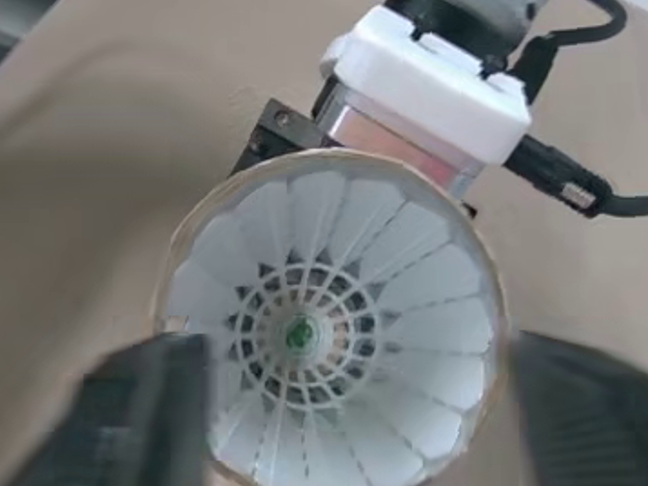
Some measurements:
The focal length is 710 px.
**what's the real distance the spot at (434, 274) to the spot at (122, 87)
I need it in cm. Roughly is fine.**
~25 cm

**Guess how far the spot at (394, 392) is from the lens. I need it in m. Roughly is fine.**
Approximately 0.14 m.

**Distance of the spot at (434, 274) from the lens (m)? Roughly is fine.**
That's 0.14 m.

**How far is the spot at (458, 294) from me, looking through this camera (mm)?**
Its depth is about 134 mm.

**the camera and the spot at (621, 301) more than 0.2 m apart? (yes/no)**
Yes

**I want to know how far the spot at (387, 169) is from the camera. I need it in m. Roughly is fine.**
Looks like 0.13 m.

